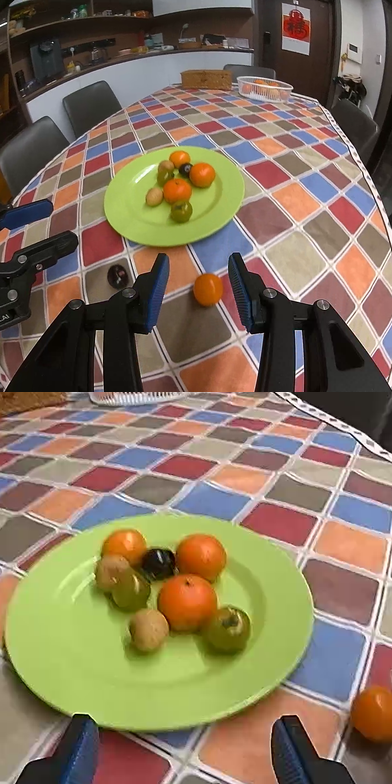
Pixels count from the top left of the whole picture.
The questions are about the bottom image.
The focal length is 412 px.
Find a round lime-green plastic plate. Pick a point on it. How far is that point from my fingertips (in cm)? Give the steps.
Where the fingertips would meet: pixel (184, 727), depth ≈ 13.1 cm
Round lime-green plastic plate: pixel (68, 660), depth ≈ 25.9 cm
Ahead = object depth − fingertip depth = 25.9 − 13.1 = 12.8 cm
Right of the fingertips ≈ -7.5 cm
Down from the fingertips ≈ -0.9 cm
Straight-line distance = √(ahead² + right² + down²) = √(12.8² + (-7.5)² + (-0.9)²) = 14.9 cm
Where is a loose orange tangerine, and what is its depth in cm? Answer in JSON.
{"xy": [377, 714], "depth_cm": 20.5}
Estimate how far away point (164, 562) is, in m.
0.31
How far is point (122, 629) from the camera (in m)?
0.28
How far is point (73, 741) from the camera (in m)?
0.10
